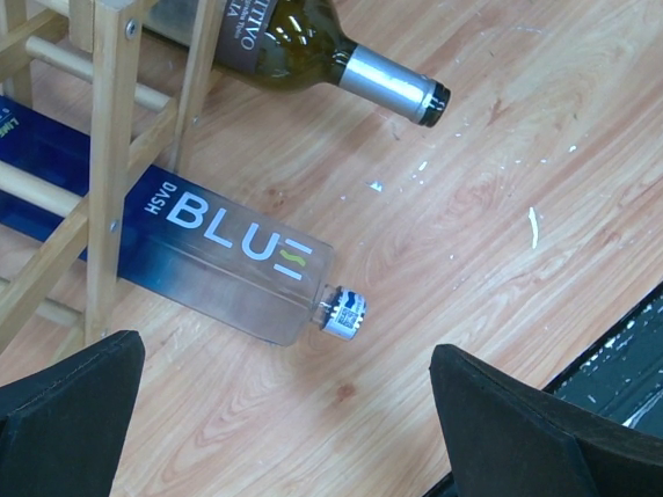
Query: Distance check: which is farther from the gripper's fingertips, the square blue bottle at (227, 249) or the dark wine bottle at (308, 46)?
Result: The dark wine bottle
Query: Would the wine rack at (111, 139) be too far for the gripper if its fingertips can move just 200 millimeters?
Result: No
